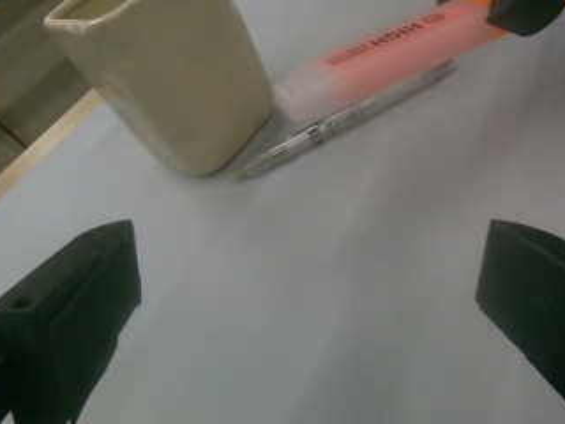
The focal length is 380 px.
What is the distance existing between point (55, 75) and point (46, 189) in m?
1.33

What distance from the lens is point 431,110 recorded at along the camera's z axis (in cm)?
21.7

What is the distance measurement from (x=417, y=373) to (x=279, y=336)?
0.187ft

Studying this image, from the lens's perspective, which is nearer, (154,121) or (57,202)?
(154,121)

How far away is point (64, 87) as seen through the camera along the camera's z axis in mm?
1401

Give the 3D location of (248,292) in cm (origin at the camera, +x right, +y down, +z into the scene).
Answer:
(-1.7, 3.9, 18.6)

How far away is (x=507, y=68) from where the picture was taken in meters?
0.22

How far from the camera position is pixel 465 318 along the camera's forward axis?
14.7 cm

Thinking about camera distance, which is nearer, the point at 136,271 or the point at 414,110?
the point at 136,271

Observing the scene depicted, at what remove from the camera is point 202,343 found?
17.7 cm

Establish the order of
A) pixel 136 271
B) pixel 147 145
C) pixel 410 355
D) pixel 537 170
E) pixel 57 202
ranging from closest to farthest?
pixel 136 271 → pixel 410 355 → pixel 537 170 → pixel 147 145 → pixel 57 202

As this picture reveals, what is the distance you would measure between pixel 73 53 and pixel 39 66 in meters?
1.41

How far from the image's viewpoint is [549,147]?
0.18m

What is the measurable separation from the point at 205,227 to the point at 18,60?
4.724 ft

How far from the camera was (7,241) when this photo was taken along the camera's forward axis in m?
0.28

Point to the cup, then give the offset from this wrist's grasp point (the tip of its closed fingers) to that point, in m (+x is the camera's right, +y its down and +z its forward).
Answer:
(168, 80), offset (-0.063, -0.074, 0.077)

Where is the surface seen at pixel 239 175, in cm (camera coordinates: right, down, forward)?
(-2.6, -2.2, 23.1)

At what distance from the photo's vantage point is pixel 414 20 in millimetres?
144
